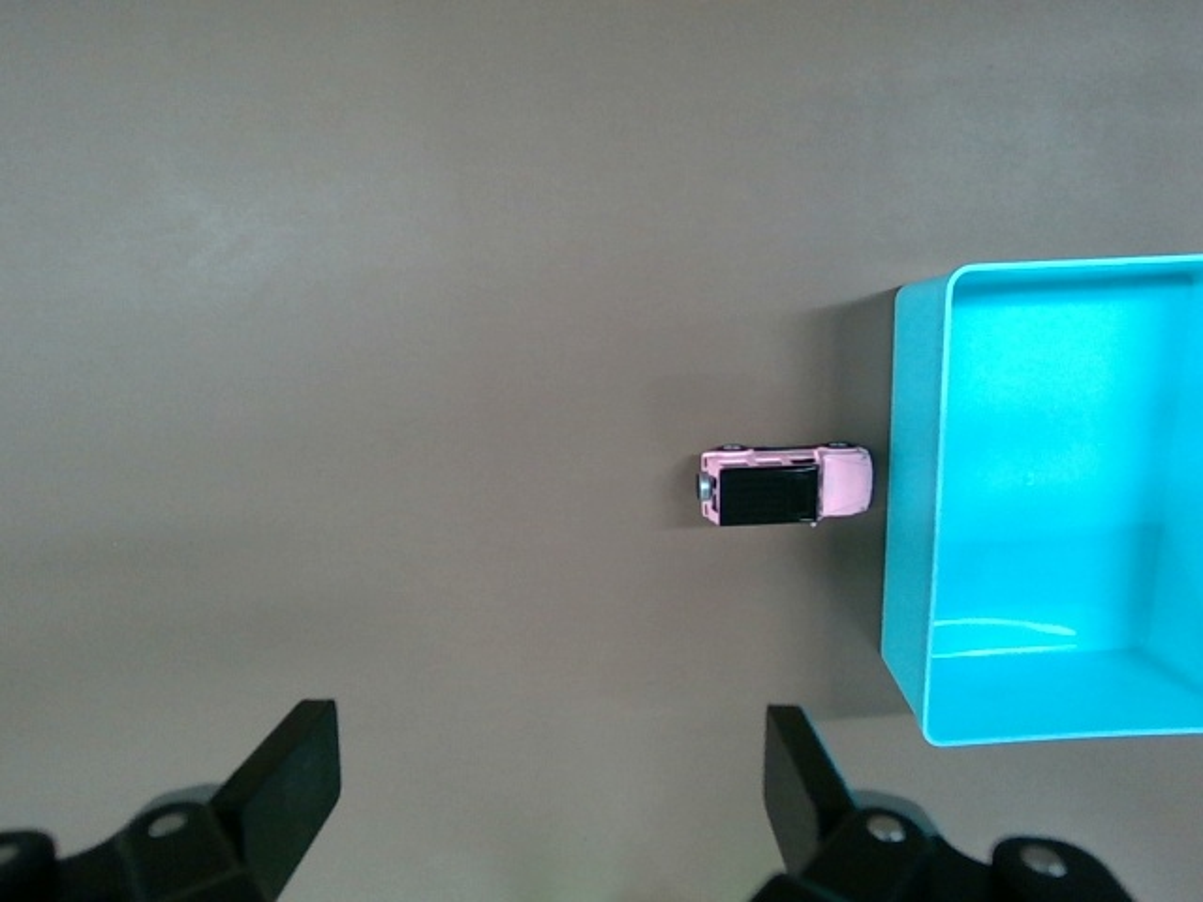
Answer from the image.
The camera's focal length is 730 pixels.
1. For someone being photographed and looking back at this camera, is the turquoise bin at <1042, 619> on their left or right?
left
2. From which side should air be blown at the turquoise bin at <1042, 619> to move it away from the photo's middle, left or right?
left
